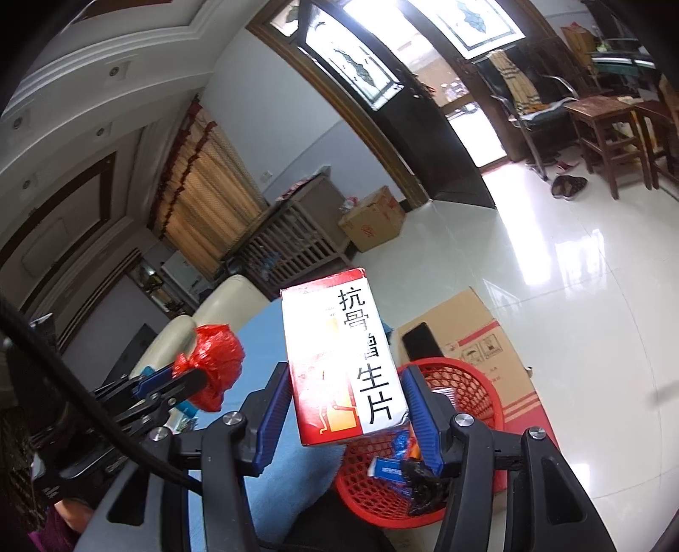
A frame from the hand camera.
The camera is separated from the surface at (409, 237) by 215.6 centimetres.
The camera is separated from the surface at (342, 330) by 12.0 centimetres.
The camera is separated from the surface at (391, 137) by 203.2 centimetres.
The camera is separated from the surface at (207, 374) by 17.1 centimetres.
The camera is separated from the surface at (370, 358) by 11.2 centimetres.
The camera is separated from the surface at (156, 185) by 328.8 centimetres.
